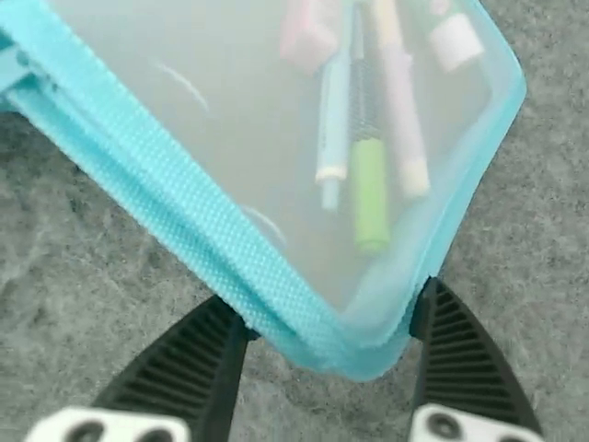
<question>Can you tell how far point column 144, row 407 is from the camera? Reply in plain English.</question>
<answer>The depth of point column 144, row 407 is 8.0cm.</answer>
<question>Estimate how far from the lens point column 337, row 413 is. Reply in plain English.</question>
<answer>Seen from the camera, point column 337, row 413 lies at a depth of 19.1cm.</answer>
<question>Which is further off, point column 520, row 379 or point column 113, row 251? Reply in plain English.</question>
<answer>Of point column 520, row 379 and point column 113, row 251, the more remote from the camera is point column 520, row 379.</answer>
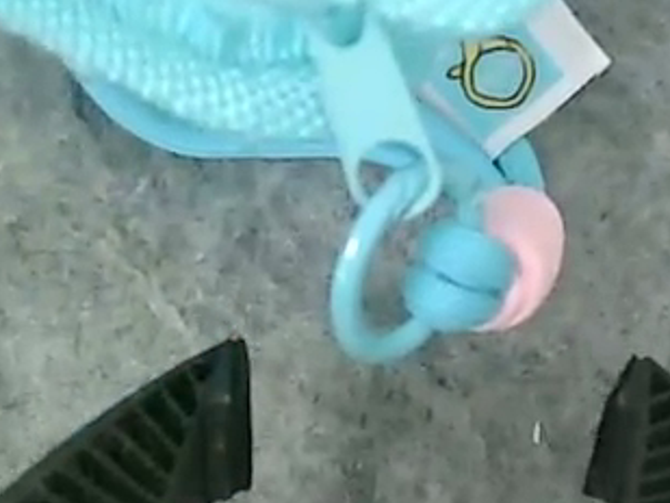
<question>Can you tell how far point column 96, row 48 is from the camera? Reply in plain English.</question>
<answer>The depth of point column 96, row 48 is 10.9cm.</answer>
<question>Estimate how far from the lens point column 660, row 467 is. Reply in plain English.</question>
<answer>Seen from the camera, point column 660, row 467 lies at a depth of 10.9cm.</answer>
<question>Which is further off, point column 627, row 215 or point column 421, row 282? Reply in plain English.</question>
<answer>Of point column 627, row 215 and point column 421, row 282, the more remote from the camera is point column 627, row 215.</answer>
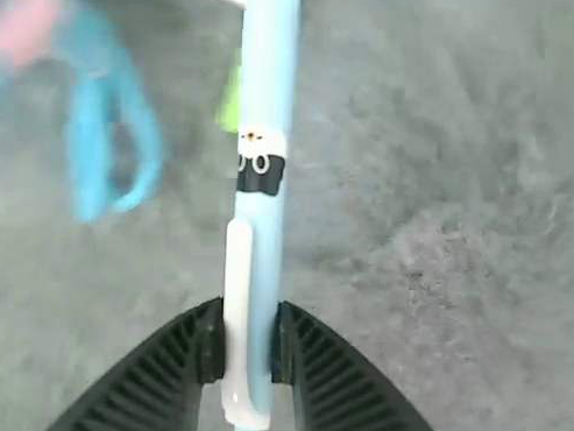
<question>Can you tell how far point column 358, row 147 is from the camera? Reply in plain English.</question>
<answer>The depth of point column 358, row 147 is 21.1cm.</answer>
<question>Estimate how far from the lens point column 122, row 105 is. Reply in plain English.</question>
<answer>Seen from the camera, point column 122, row 105 lies at a depth of 20.4cm.</answer>
